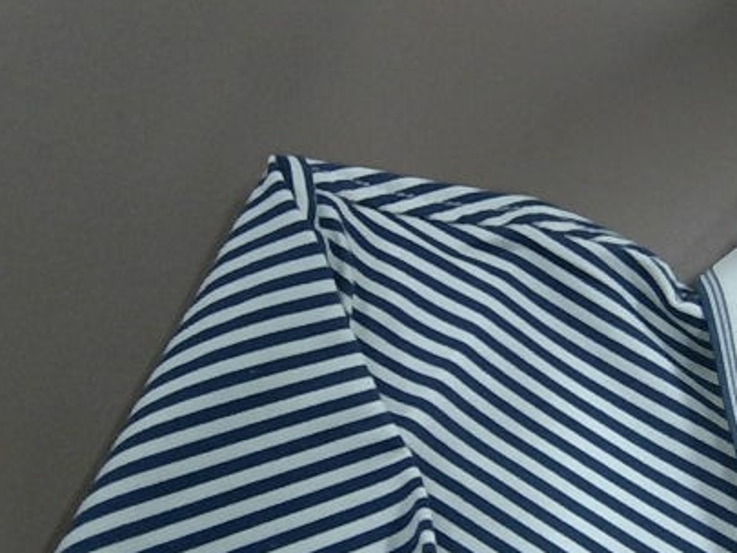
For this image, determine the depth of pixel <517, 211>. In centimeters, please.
That's 23.3 cm.
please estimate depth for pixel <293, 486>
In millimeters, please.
Close to 192 mm.
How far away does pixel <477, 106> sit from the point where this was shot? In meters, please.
Roughly 0.249 m.
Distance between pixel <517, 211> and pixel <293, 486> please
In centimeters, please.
Just about 9.7 cm.
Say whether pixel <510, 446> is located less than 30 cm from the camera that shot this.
Yep.
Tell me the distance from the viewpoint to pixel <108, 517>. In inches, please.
Roughly 7.3 in.
